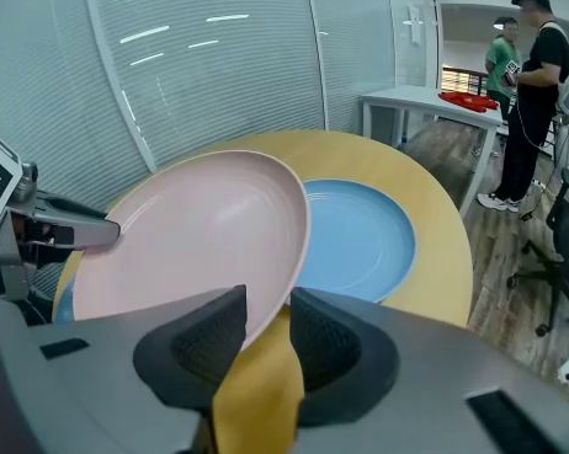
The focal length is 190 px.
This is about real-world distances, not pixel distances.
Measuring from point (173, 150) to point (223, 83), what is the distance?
41.1 cm

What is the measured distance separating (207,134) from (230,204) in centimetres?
81.5

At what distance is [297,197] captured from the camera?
14.7cm

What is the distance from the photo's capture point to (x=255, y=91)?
2.652ft

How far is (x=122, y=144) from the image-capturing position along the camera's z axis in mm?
582

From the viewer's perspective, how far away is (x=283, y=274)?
0.14m

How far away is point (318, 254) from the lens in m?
0.29

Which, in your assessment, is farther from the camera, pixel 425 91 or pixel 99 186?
pixel 425 91

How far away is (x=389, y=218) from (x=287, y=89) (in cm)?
99.7

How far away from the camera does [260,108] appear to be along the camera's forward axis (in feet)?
2.88

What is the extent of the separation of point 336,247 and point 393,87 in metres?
2.13

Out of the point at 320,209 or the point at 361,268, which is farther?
the point at 320,209

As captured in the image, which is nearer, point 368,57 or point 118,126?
point 118,126

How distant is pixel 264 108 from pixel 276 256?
100.5 centimetres

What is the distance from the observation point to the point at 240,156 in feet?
0.59

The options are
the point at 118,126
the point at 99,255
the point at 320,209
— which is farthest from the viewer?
the point at 118,126

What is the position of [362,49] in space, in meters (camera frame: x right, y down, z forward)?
(0.666, -1.360, 1.035)

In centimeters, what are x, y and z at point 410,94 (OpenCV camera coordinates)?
(108.5, -104.7, 116.5)

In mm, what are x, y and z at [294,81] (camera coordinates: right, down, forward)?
(79, -847, 900)

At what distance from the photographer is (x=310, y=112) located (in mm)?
1085

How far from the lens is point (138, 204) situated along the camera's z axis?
0.18 metres

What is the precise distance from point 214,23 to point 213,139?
56.9 cm

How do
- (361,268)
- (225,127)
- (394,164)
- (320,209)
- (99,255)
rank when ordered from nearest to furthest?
(99,255) < (361,268) < (320,209) < (394,164) < (225,127)
